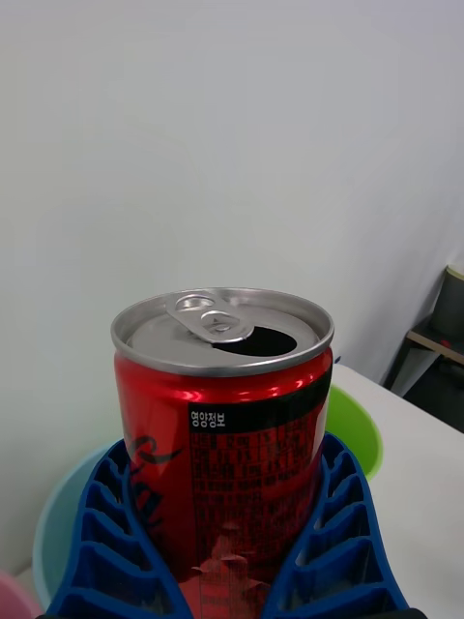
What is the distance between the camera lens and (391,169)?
2.185 ft

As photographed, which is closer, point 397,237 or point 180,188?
point 180,188

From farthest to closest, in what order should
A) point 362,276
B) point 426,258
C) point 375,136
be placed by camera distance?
point 426,258
point 362,276
point 375,136

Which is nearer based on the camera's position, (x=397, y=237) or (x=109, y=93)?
(x=109, y=93)

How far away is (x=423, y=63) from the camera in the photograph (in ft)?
1.912

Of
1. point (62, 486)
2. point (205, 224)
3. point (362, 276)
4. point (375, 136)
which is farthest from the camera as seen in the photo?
point (362, 276)

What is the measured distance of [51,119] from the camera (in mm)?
247

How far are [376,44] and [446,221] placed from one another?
780mm

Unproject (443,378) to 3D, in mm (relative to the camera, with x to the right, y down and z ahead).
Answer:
(1435, 454, 2549)

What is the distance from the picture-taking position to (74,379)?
0.357 metres

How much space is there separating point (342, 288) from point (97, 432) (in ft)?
1.726

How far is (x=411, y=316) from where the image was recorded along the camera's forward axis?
1.328 meters

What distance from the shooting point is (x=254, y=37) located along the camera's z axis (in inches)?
13.22

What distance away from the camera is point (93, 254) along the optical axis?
1.032 feet

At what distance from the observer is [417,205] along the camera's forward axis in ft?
2.802

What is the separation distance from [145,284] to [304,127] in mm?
263

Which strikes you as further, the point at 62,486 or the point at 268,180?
the point at 268,180

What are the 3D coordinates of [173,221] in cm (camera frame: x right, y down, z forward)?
(-5.4, -8.6, 36.1)

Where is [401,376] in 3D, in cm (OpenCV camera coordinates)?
(79.6, 30.4, 176.4)

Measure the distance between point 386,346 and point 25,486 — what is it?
1129mm

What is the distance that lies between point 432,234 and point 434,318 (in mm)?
555

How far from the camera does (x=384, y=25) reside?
467 millimetres

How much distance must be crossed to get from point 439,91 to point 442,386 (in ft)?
7.352
